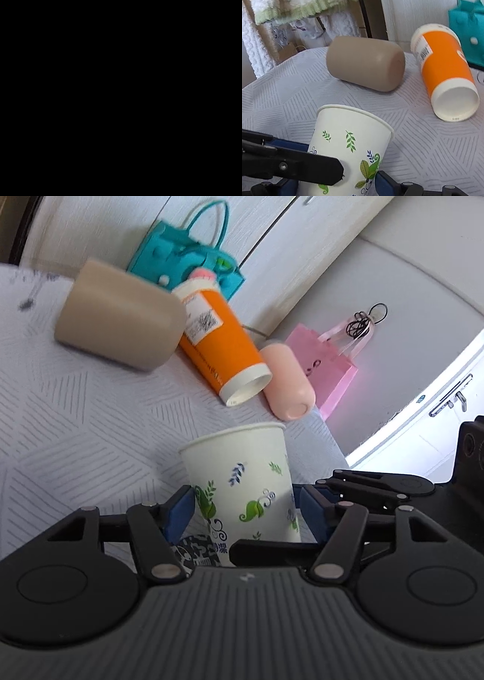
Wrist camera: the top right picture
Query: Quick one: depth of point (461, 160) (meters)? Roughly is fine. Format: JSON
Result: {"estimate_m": 0.17}
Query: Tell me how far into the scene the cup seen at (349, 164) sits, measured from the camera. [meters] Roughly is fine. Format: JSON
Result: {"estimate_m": 0.11}
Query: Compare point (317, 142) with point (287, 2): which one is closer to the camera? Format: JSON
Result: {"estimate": "point (317, 142)"}
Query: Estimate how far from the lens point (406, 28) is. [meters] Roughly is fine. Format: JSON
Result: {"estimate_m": 0.86}
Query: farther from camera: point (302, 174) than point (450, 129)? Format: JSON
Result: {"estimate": false}
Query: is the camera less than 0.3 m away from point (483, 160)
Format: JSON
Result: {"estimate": true}
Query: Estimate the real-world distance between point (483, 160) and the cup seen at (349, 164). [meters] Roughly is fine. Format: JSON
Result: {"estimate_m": 0.15}
